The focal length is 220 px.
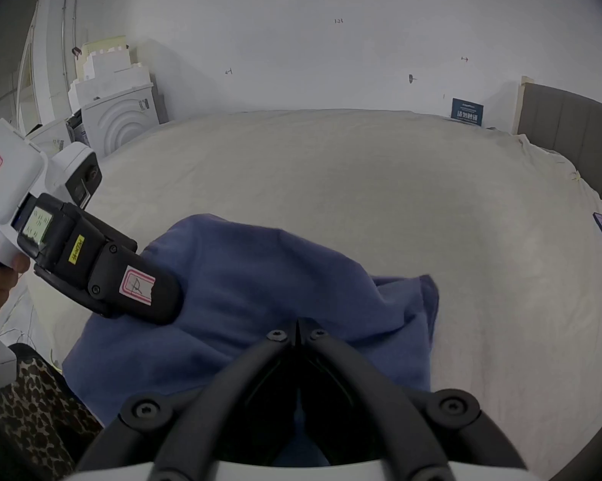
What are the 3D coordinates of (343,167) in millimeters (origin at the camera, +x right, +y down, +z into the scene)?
(68, -115, 324)

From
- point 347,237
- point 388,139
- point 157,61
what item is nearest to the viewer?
point 347,237

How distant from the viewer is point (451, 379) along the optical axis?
10.1 centimetres

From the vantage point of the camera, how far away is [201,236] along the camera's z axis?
15.7cm

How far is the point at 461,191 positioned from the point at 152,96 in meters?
1.793

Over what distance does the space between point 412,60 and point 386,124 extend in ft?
1.839

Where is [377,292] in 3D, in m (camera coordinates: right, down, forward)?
(0.048, 0.033, 0.128)

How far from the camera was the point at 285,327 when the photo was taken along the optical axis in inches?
3.87

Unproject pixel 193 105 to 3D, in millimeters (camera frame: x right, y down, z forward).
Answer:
(-729, -893, 1148)

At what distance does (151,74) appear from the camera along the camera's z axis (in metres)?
1.032

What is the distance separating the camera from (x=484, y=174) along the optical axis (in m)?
0.292

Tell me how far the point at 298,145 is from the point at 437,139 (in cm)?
36.2

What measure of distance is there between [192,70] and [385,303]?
1.587 m

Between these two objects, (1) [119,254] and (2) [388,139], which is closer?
(1) [119,254]

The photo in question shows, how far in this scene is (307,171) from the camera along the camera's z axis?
322 millimetres

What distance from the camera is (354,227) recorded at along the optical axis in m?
0.220

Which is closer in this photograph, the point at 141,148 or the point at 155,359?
the point at 155,359

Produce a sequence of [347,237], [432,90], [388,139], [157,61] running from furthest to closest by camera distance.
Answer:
[157,61] > [432,90] > [388,139] > [347,237]

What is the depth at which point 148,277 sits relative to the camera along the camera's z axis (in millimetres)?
119

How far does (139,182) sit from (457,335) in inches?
22.07

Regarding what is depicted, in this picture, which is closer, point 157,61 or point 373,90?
point 373,90

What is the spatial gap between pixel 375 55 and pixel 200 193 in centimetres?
101.7

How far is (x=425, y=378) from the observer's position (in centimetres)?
9.5
